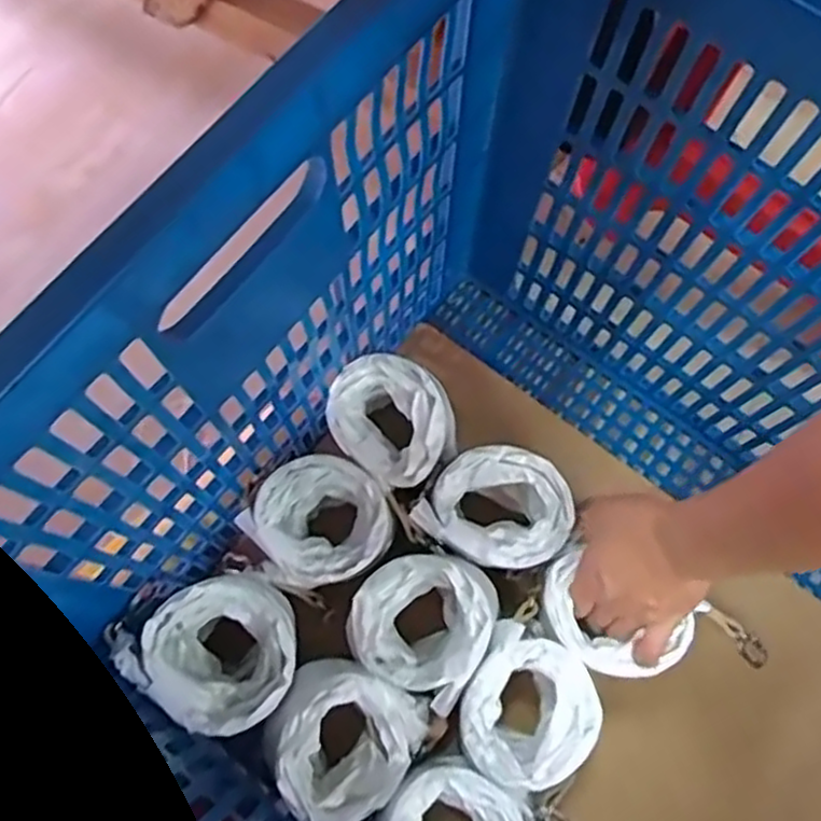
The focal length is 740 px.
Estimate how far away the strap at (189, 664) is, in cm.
51.1
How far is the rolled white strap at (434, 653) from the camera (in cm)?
54.3
